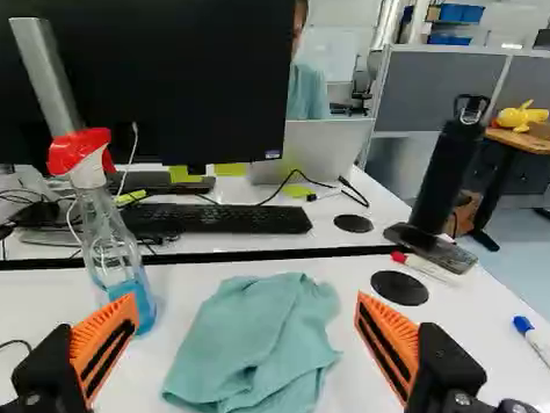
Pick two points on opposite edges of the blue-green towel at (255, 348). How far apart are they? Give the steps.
Physical span ≈ 18.1 cm
Endpoints: (195, 319), (322, 382)
Span in pixels = √((322 − 195)² + (382 − 319)²) = 142 px
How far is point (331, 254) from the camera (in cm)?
57.7
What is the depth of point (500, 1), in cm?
496.1
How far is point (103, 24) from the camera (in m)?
0.45
